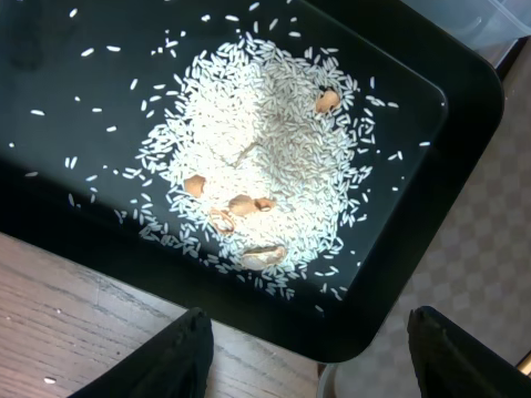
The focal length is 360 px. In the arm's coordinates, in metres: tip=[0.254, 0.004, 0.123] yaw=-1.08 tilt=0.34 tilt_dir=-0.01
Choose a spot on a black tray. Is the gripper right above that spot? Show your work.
Black tray: pixel (28, 72)
Where the gripper would land: (271, 220)
Offset right in the picture ≈ -0.128 m
Offset up in the picture ≈ 0.082 m
Picture right, in the arm's axes = (cos(yaw), sin(yaw)) = (cos(-1.08), sin(-1.08)) = (0.471, -0.882)
Picture up, in the arm's axes = (-sin(yaw), cos(yaw)) = (0.882, 0.471)
Move = offset right × picture right + offset up × picture up = -0.128 × (0.471, -0.882) + 0.082 × (0.882, 0.471) = (0.012, 0.152) m
Target = tip + move = (0.254, 0.004) + (0.012, 0.152) = (0.266, 0.156) m
Length of the move = √(0.012² + 0.152²) = 0.152 m
Lined up (within 0.02 m)? 0.152 ≥ 0.02, so no
